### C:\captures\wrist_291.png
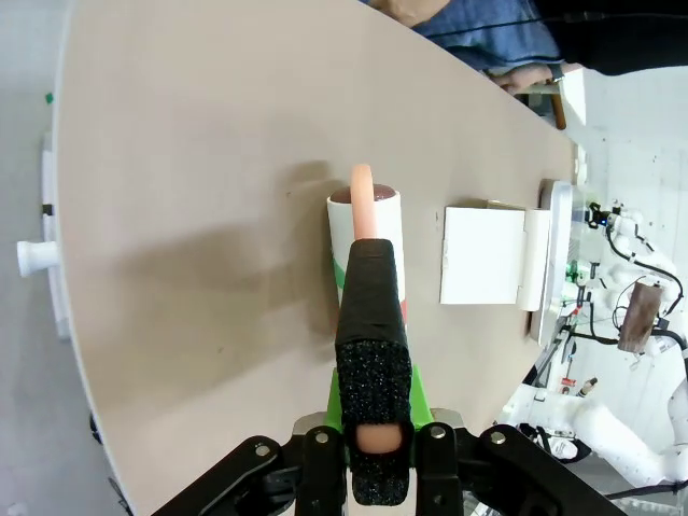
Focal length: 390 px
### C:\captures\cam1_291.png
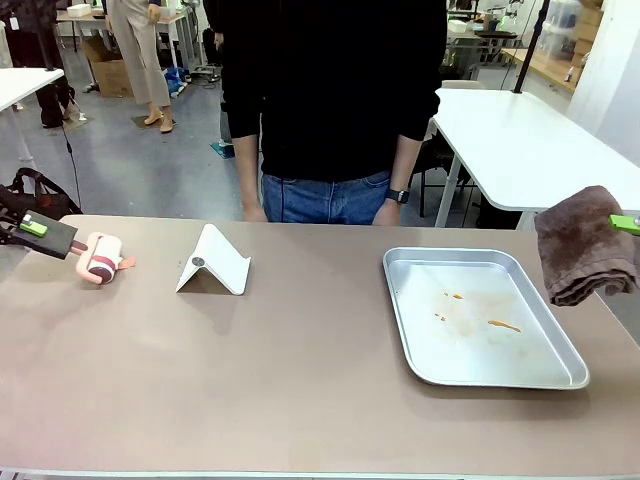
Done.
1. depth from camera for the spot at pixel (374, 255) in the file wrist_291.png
152 mm
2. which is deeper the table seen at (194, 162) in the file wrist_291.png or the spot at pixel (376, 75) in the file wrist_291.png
The spot at pixel (376, 75) in the file wrist_291.png
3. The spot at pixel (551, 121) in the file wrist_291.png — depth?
2964 mm
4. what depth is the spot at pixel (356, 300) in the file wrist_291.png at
117 mm
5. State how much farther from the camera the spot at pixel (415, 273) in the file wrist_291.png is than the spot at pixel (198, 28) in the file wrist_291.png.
188 mm
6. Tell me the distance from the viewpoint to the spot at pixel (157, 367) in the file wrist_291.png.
176 mm
